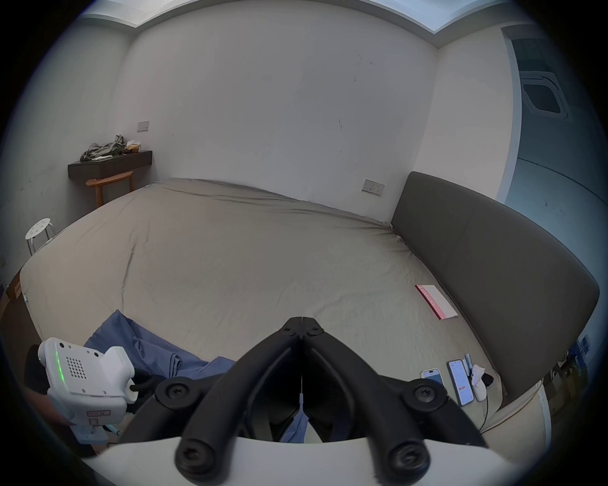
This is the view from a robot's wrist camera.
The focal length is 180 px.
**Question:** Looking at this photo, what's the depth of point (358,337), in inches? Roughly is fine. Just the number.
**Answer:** 17

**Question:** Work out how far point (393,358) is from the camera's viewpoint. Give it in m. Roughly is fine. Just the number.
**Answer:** 0.37

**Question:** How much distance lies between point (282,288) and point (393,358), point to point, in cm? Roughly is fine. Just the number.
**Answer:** 38

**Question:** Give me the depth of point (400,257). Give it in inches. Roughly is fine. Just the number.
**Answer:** 36

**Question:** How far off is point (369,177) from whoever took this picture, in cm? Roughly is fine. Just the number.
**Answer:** 129

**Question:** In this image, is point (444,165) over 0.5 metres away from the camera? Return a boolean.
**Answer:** true

